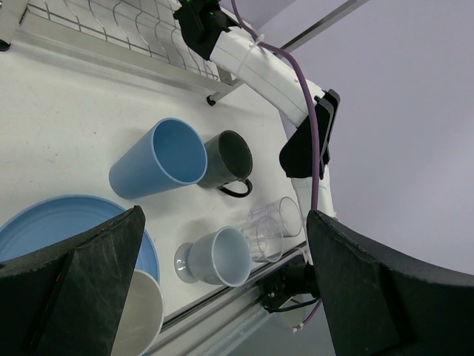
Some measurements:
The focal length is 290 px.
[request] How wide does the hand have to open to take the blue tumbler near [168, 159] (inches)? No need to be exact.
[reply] approximately 3 in
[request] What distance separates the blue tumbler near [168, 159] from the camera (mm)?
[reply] approximately 420 mm
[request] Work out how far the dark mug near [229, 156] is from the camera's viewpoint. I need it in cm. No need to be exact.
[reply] approximately 53 cm
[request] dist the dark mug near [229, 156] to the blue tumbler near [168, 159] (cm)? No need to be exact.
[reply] approximately 14 cm
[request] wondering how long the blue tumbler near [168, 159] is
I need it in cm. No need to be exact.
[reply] approximately 14 cm
